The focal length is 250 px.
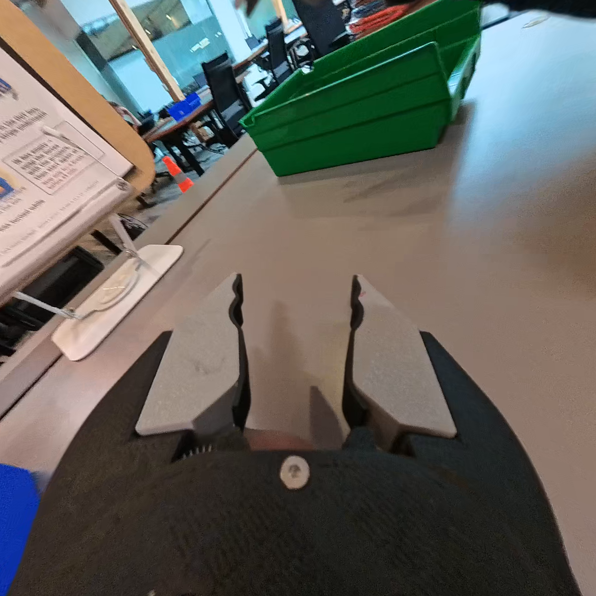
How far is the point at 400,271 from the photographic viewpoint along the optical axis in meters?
0.214

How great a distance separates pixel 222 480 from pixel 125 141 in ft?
1.418

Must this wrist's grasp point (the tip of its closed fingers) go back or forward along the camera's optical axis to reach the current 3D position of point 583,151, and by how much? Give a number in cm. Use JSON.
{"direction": "forward", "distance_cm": 6.0}

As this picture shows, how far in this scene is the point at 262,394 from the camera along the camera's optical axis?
19.5 cm

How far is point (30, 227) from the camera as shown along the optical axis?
27.0 cm

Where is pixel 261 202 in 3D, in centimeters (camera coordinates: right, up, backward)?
(-6.2, 16.2, -42.2)

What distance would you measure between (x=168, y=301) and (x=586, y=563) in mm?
391

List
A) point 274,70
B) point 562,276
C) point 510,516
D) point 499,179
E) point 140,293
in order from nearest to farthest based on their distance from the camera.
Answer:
point 510,516, point 562,276, point 499,179, point 140,293, point 274,70

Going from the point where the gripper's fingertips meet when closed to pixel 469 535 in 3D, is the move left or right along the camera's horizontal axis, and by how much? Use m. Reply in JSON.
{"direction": "right", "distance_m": 0.029}

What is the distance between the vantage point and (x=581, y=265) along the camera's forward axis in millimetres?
158

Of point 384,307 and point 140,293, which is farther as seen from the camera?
point 140,293

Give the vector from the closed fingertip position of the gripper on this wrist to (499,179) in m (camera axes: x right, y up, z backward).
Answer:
(0.188, 0.096, -0.080)

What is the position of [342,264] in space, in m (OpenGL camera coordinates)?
(0.044, 0.034, -0.249)

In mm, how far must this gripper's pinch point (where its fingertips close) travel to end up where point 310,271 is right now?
110

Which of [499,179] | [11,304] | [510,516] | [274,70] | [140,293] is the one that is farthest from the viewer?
[274,70]

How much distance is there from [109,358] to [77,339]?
11.4 cm

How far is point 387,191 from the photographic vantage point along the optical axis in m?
0.295

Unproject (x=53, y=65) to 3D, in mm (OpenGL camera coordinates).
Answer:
(-283, 269, -290)

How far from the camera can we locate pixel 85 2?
4.462 meters

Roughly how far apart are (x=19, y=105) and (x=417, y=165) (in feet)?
1.475

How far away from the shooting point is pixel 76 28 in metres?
4.573

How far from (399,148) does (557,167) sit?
6.53 inches

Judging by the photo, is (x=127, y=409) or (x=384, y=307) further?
(x=384, y=307)

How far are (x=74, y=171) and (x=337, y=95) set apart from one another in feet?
1.067

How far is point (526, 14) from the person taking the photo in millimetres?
453

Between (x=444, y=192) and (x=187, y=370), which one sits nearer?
(x=187, y=370)

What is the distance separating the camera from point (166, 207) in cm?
361.5
